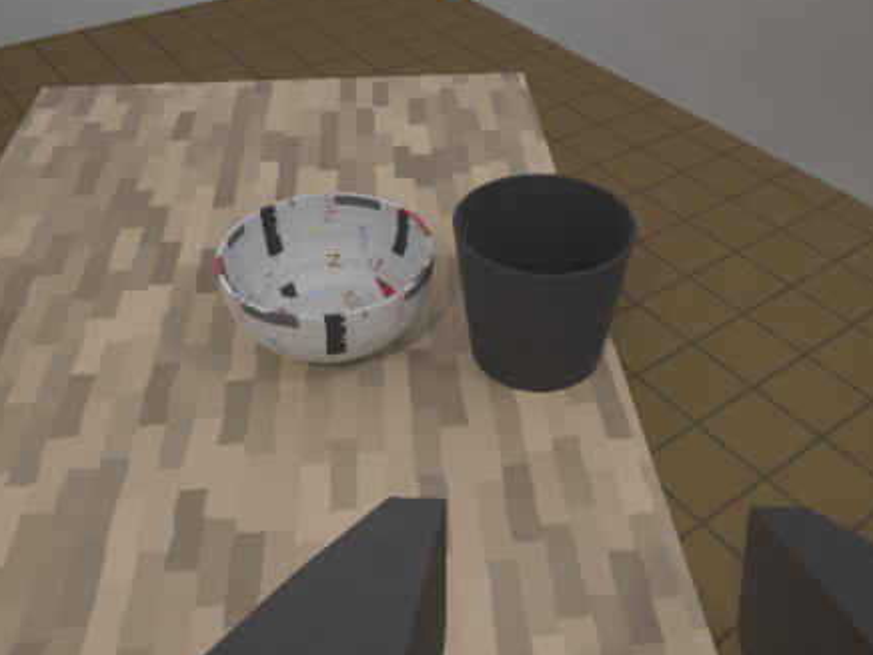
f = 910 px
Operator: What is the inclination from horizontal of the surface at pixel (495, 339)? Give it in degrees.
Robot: 83°
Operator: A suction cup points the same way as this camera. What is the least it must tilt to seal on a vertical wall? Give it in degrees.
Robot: 41°
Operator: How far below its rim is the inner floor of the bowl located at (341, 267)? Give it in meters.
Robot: 0.04 metres
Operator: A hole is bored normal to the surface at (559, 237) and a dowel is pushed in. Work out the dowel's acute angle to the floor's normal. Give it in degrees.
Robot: 83°
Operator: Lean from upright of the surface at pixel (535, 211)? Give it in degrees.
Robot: 7°
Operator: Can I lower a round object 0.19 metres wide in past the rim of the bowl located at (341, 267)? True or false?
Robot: false
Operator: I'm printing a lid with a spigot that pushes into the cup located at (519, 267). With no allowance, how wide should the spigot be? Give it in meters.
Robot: 0.07 metres
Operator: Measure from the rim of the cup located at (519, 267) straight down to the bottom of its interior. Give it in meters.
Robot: 0.07 metres
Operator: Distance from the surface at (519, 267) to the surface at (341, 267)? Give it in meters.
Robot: 0.09 metres
